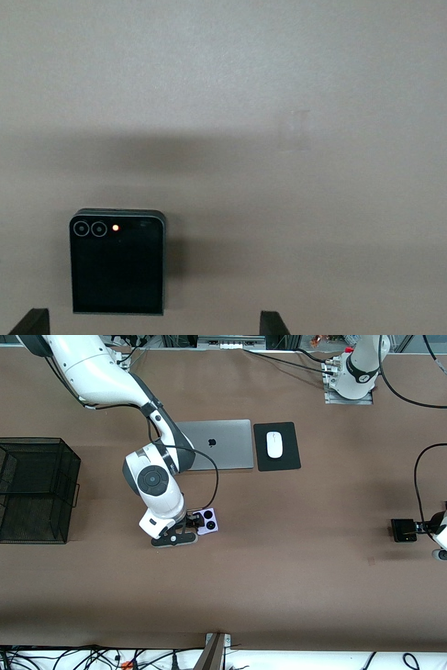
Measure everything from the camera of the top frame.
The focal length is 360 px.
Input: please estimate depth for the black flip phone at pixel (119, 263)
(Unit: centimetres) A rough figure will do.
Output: about 27 cm
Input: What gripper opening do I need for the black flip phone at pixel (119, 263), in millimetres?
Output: about 71 mm
